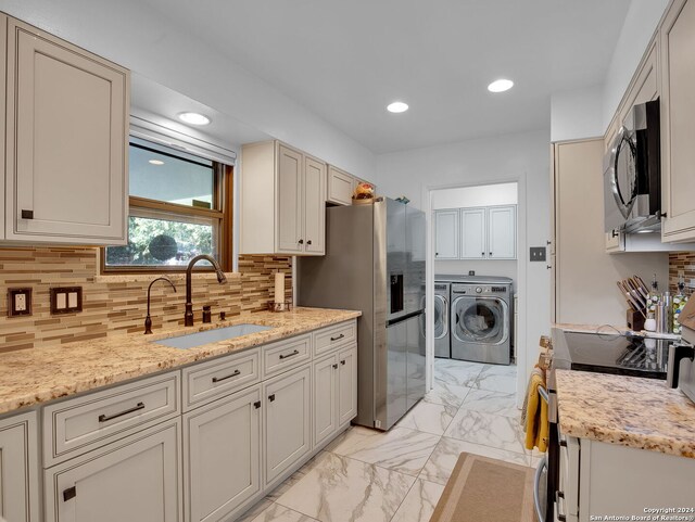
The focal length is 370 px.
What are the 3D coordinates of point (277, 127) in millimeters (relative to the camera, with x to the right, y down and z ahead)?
(-471, -898, 2520)

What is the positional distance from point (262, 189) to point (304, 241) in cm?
48

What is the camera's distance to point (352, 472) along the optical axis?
2.26 metres

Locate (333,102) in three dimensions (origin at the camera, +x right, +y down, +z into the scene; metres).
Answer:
(-0.10, -1.16, 2.73)

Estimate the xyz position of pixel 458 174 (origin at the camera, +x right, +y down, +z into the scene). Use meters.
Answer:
(1.06, -0.83, 3.56)

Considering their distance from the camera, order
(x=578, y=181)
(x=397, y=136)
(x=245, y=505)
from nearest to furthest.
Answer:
(x=245, y=505) → (x=578, y=181) → (x=397, y=136)

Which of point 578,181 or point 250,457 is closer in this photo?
point 250,457

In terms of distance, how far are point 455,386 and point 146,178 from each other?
3.30 meters

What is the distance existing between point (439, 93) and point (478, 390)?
9.02 ft

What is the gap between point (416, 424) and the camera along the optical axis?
116 inches

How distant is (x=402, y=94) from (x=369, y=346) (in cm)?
183

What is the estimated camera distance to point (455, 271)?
17.5 ft

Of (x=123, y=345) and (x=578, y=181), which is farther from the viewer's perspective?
(x=578, y=181)

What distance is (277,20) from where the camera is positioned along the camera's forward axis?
183 cm

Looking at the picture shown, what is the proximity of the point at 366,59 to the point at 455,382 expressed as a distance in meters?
3.19

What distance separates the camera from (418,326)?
3.46m

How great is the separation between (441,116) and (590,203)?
4.17ft

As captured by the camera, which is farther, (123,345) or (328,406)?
(328,406)

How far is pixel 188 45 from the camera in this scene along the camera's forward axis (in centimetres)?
190

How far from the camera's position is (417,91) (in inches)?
101

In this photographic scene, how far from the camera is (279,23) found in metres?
1.85

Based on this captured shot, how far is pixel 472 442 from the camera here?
2633mm

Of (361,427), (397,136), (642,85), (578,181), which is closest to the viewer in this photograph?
(642,85)
